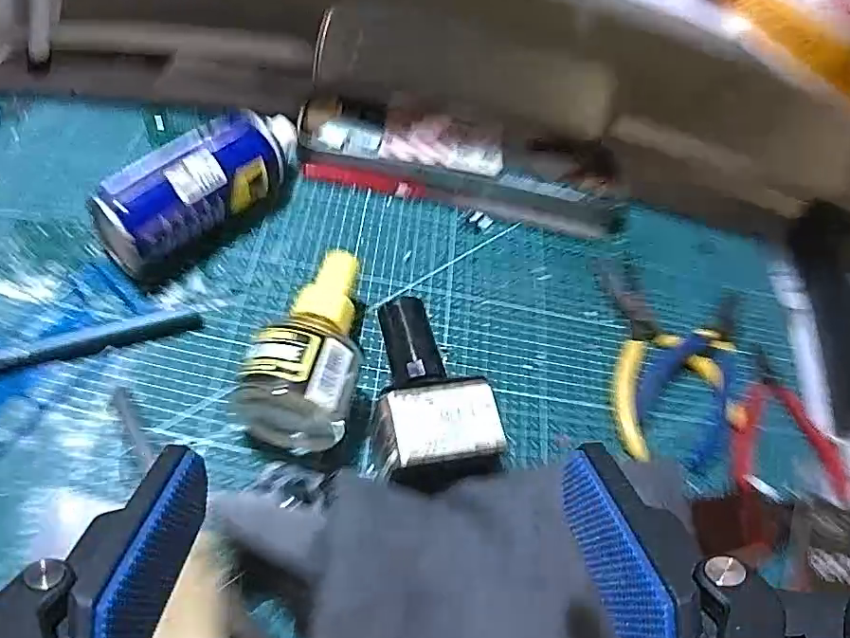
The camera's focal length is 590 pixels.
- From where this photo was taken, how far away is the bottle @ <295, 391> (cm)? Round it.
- 21 cm
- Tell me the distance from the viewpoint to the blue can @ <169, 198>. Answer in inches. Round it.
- 10 in
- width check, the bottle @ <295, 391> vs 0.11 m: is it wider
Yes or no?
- No
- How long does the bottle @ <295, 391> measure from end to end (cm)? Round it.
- 9 cm
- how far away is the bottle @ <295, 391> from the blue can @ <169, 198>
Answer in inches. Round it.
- 4 in
